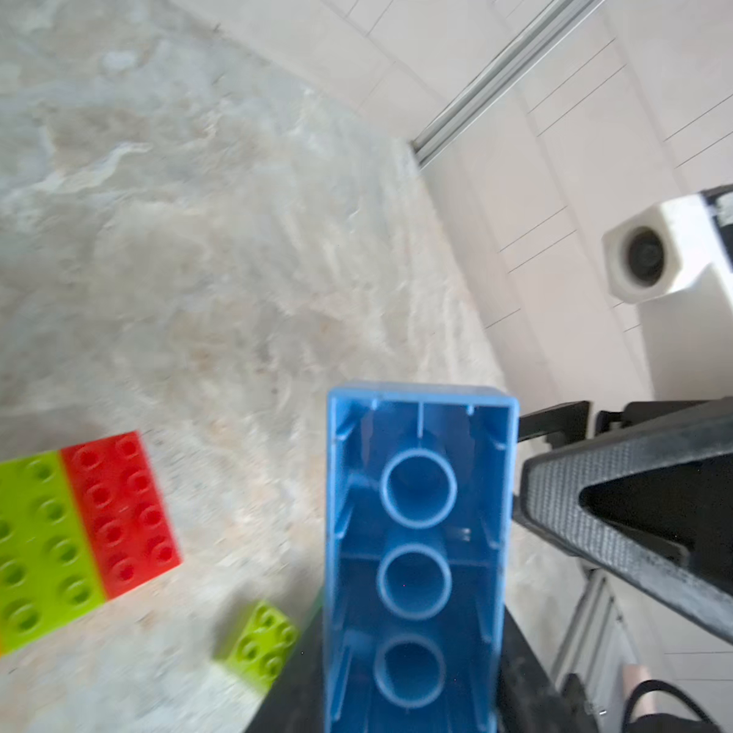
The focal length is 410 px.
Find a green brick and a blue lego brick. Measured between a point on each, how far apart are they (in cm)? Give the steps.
Green brick: at (14, 499), depth ≈ 15.6 cm
Blue lego brick: at (388, 540), depth ≈ 8.5 cm
Gap in the image plane ≈ 14.7 cm
Depth gap = 15.6 - 8.5 = 7.1 cm
Total distance = sqrt(gap in the image plane^2 + depth gap^2) = sqrt(14.7^2 + 7.1^2) = 16.3 cm
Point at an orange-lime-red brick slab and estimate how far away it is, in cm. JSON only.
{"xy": [120, 505], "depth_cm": 18.4}
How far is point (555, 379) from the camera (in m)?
0.67
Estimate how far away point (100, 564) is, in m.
0.17
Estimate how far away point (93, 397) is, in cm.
22.2
